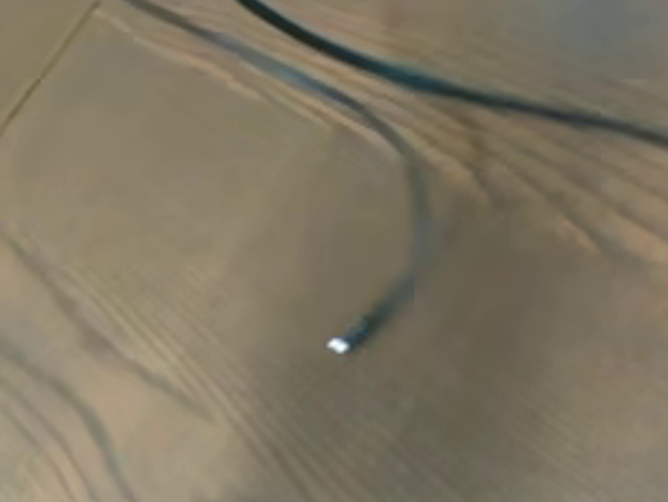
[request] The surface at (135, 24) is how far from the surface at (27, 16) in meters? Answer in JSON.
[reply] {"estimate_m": 0.107}
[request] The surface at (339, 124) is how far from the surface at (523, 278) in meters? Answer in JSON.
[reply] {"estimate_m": 0.188}
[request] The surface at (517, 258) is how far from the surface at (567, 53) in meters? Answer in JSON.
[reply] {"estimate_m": 0.126}
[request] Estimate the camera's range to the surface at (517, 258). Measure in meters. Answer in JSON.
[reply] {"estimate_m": 0.466}
